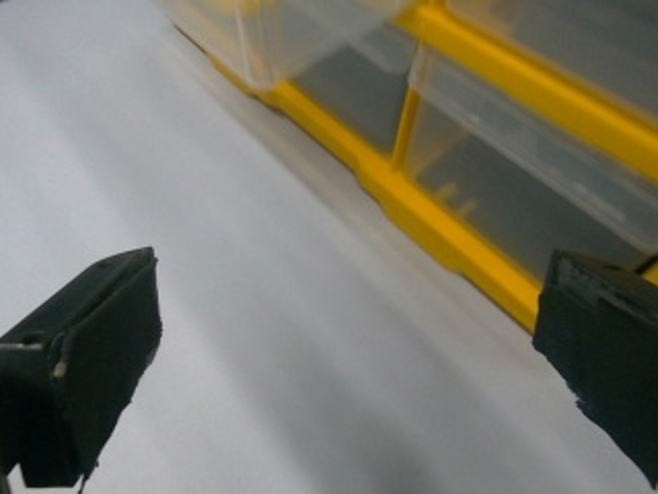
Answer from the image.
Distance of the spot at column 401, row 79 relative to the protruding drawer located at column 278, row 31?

Between the protruding drawer located at column 278, row 31 and the spot at column 401, row 79, the distance is 3.3 inches.

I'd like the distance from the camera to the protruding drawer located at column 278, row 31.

The protruding drawer located at column 278, row 31 sits 5.7 inches from the camera.

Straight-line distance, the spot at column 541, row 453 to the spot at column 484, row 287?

The spot at column 541, row 453 and the spot at column 484, row 287 sit about 3.1 inches from each other.

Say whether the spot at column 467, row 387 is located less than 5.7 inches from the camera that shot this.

No

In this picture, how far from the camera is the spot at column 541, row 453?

The spot at column 541, row 453 appears at a camera distance of 8.0 inches.

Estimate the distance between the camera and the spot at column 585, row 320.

The spot at column 585, row 320 sits 3.2 inches from the camera.

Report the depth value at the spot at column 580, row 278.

The distance from the camera to the spot at column 580, row 278 is 3.2 inches.

